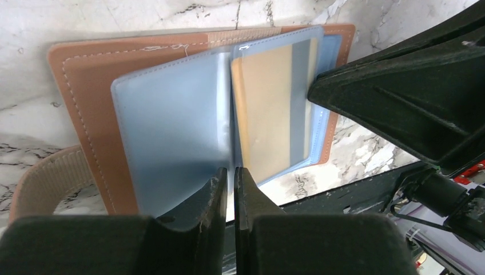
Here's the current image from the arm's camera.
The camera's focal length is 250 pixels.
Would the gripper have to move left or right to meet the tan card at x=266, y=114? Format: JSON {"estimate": "right"}
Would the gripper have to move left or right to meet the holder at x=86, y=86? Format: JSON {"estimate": "left"}
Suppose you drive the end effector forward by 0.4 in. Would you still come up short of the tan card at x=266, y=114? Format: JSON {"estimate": true}
